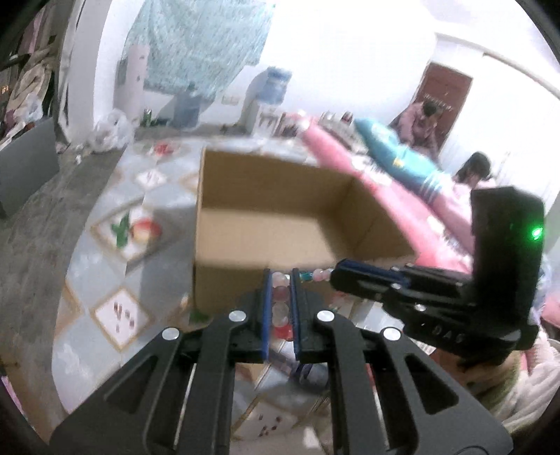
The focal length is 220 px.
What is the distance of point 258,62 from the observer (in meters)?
1.653

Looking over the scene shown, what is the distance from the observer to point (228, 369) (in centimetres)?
5.5

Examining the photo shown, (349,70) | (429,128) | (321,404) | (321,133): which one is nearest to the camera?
(321,404)

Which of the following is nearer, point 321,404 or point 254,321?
point 254,321

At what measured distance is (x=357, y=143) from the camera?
82.3cm

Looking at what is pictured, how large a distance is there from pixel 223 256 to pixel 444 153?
2.954m

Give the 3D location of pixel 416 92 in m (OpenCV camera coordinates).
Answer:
(1.971, -1.896, 2.243)

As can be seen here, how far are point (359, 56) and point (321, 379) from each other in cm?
275.6

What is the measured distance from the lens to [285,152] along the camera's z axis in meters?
0.672

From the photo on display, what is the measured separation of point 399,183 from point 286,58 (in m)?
1.798

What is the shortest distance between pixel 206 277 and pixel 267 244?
7.35 inches

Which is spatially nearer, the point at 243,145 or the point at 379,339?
the point at 379,339

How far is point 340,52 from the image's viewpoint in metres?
1.730

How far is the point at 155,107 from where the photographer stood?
1607mm

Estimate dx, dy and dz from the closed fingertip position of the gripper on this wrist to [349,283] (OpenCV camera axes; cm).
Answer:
(5.0, 1.0, 1.7)

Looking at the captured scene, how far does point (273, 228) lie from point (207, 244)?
0.126 metres

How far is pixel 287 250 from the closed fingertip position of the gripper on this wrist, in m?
0.226

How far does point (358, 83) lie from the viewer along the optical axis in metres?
2.044

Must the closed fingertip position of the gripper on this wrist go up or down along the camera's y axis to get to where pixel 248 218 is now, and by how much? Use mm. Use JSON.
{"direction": "up", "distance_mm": 42}

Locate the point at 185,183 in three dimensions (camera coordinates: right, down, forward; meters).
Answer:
(-0.197, -0.079, 0.404)

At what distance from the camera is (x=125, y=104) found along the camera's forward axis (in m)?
1.308

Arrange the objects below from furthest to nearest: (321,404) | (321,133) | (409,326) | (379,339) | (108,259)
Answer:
(321,133) → (108,259) → (321,404) → (409,326) → (379,339)

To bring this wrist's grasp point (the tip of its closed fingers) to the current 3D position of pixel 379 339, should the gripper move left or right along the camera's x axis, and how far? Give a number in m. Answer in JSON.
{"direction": "right", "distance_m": 0.036}

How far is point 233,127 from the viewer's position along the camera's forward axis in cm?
209.5

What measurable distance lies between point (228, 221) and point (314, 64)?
2.228 m

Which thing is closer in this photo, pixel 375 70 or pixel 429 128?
pixel 429 128

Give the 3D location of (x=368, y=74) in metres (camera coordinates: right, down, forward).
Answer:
(1.037, -1.777, 1.973)
